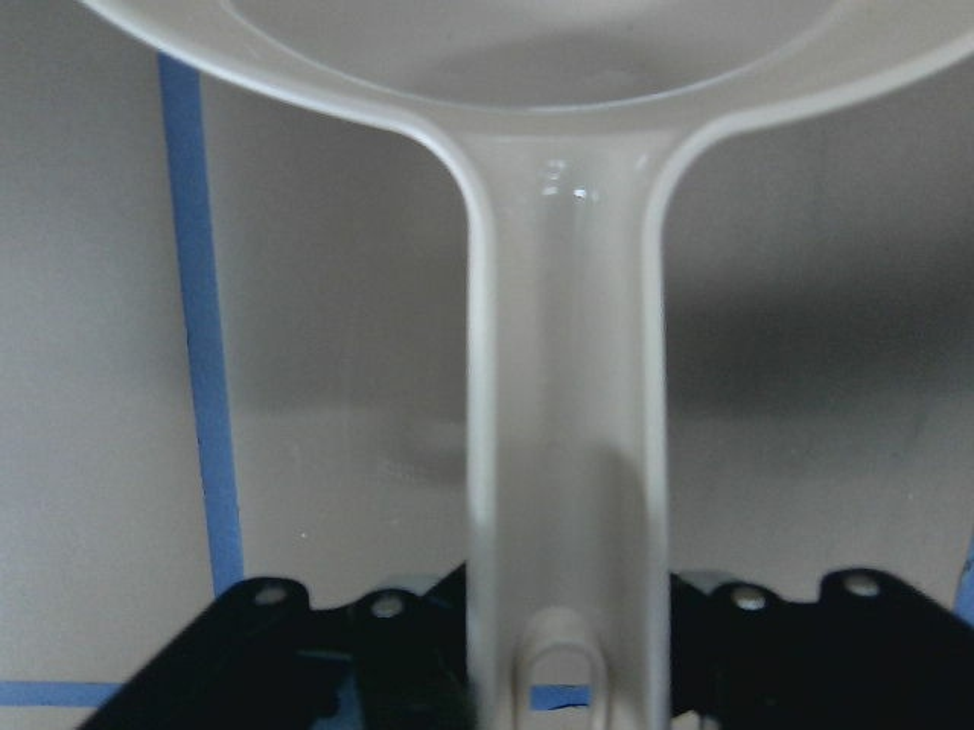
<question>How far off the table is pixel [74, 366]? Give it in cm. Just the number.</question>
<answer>0.0</answer>
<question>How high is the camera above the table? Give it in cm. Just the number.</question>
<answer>19.5</answer>
